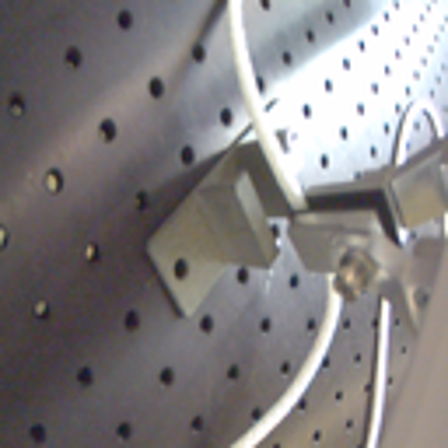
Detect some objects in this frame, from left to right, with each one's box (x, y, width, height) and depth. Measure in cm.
1. perforated metal panel: [0, 0, 448, 448]; 13.0 cm
2. metal bracket: [147, 144, 143, 171]; 14.5 cm
3. white cable: [228, 0, 76, 210]; 13.0 cm
4. white cable: [364, 98, 80, 350]; 27.9 cm

